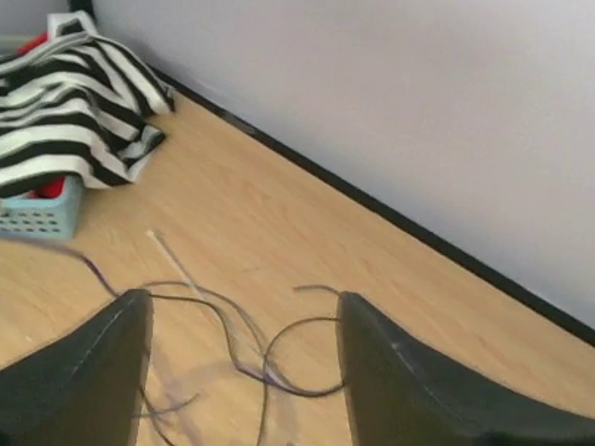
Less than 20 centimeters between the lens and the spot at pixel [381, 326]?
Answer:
Yes
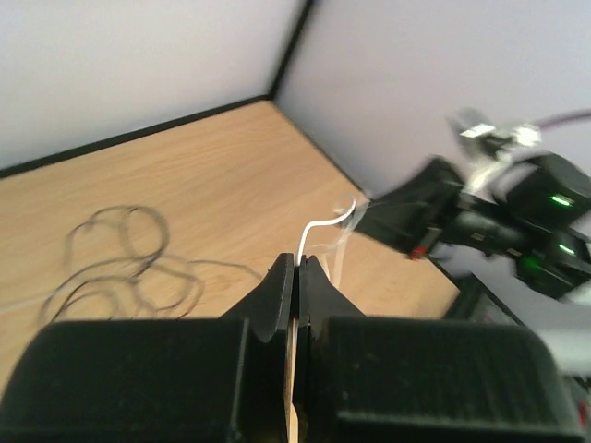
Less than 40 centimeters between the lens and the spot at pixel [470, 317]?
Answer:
No
